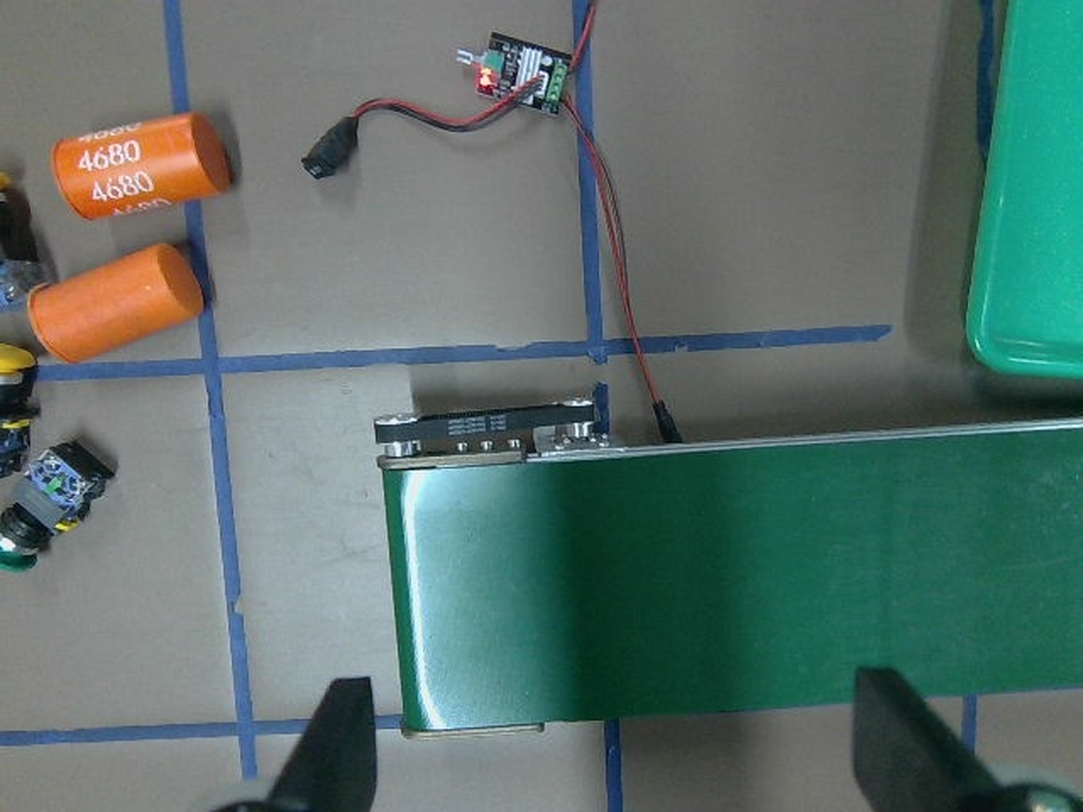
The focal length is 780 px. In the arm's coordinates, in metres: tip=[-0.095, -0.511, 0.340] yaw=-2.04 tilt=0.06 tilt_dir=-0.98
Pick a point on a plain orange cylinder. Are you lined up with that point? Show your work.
Plain orange cylinder: pixel (141, 295)
Spot straight below the gripper: (558, 487)
Error right in the picture ≈ -0.231 m
Error up in the picture ≈ 0.111 m
Picture right, in the arm's axes = (cos(yaw), sin(yaw)) = (cos(-2.04), sin(-2.04)) = (-0.452, -0.892)
Picture up, in the arm's axes = (-sin(yaw), cos(yaw)) = (0.892, -0.452)
Move = error right * picture right + error up * picture up = -0.231 * (-0.452, -0.892) + 0.111 * (0.892, -0.452) = (0.203, 0.156) m
Goal = tip + move = (-0.095, -0.511) + (0.203, 0.156) = (0.108, -0.355) m
Length of the move = sqrt(0.203^2 + 0.156^2) = 0.256 m
Lined up (within 0.02 m)? 0.256 >= 0.02, so no
